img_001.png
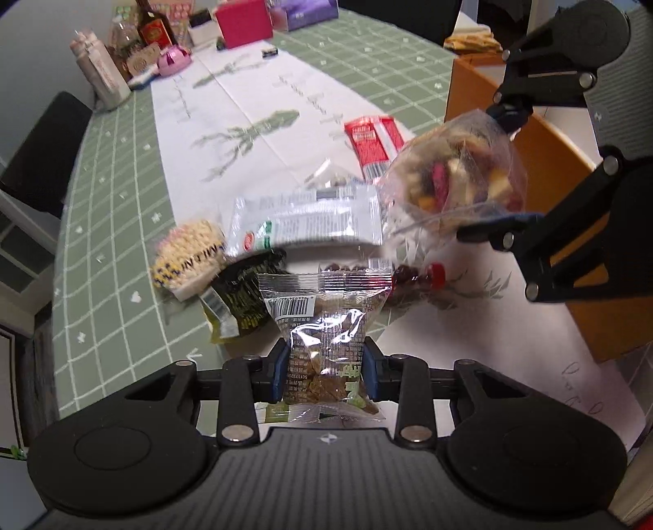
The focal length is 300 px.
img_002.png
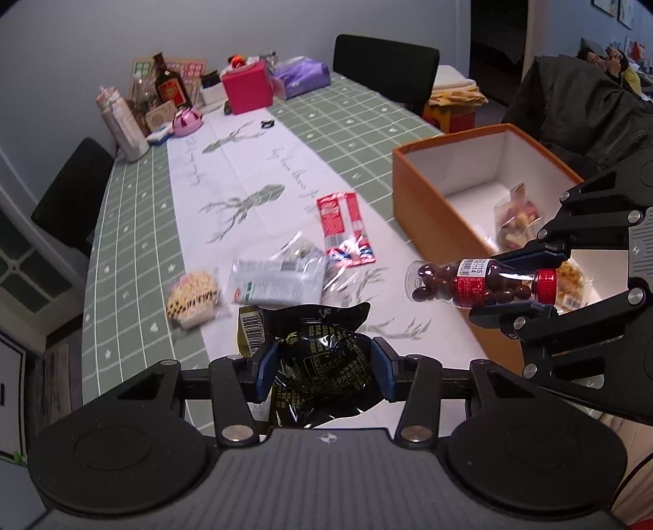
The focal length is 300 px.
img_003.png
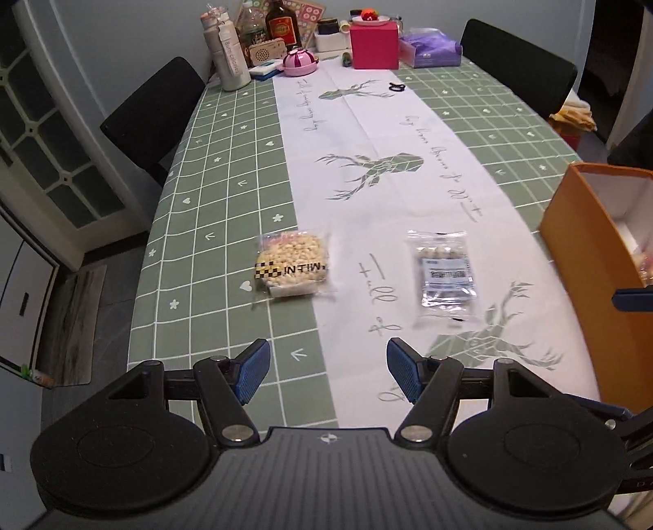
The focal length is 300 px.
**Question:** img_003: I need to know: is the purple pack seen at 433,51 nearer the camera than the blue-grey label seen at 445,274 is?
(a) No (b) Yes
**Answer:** (a) No

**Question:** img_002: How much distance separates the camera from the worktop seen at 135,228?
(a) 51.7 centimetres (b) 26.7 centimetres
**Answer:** (a) 51.7 centimetres

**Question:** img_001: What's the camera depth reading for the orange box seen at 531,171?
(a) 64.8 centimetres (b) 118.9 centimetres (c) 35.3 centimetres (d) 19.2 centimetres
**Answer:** (d) 19.2 centimetres

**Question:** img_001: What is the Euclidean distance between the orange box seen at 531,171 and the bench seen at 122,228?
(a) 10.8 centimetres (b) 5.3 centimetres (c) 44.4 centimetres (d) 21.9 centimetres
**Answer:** (c) 44.4 centimetres

